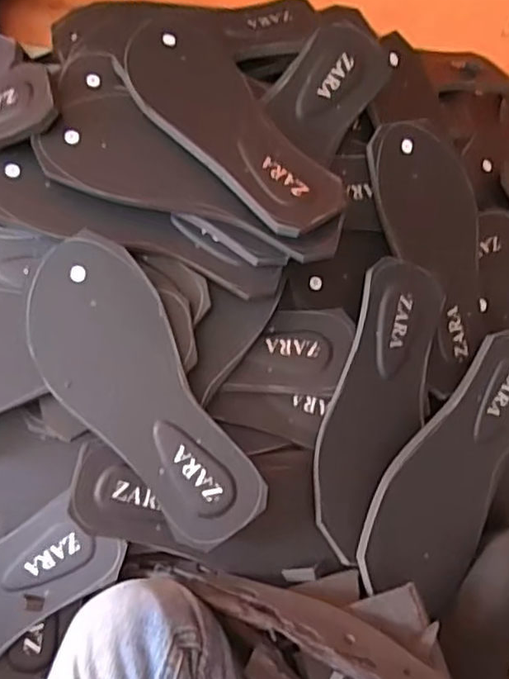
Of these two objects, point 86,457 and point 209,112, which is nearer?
point 86,457

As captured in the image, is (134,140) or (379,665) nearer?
(379,665)

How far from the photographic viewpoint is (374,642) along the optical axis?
16.23 inches

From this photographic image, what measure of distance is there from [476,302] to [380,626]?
0.297m

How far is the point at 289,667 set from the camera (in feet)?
1.440

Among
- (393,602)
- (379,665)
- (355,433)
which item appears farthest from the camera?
(355,433)

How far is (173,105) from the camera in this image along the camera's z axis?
0.504 meters

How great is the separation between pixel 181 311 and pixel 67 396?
107 mm

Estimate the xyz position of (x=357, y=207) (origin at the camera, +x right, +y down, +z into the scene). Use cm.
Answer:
(9.5, -12.2, 56.0)

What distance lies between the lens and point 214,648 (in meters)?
0.424

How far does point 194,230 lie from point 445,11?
573 millimetres

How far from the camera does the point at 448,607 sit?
0.478m

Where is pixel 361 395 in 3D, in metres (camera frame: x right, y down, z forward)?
(0.089, 0.046, 0.498)

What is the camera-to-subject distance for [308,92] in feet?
1.775

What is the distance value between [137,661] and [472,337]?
0.383 m

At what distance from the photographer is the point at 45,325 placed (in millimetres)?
451

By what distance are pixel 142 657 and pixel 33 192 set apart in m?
0.356

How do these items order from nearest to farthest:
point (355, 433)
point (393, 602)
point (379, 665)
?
point (379, 665), point (393, 602), point (355, 433)

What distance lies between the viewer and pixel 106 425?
1.488ft

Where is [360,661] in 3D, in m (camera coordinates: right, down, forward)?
(0.070, 0.215, 0.398)

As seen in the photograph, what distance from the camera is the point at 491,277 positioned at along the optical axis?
0.586 metres

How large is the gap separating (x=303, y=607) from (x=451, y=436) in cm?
18.2
